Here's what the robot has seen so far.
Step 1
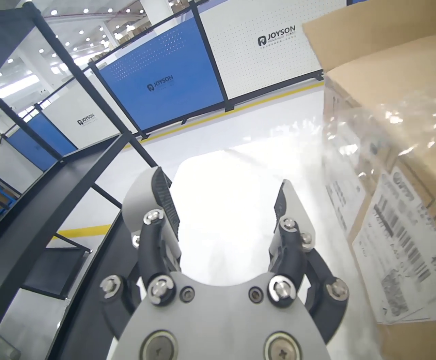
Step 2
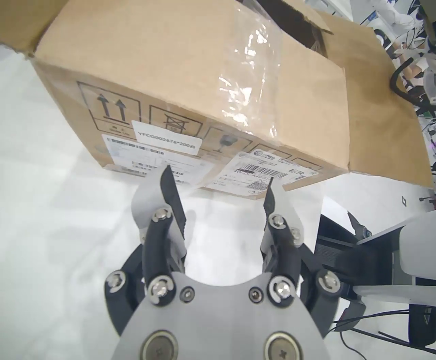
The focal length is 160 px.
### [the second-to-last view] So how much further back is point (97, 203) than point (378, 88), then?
Approx. 160.4 cm.

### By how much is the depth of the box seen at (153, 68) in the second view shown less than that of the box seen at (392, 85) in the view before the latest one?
2.2 cm.

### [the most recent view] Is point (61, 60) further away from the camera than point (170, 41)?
No.

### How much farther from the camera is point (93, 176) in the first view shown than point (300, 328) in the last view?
33.2 cm.

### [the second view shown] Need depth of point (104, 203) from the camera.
Approx. 19.9 cm.

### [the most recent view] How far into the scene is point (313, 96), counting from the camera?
Approx. 14.5 cm.

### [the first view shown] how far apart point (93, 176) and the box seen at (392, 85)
Approx. 52.1 cm.

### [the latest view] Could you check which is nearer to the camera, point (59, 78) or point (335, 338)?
Point (59, 78).

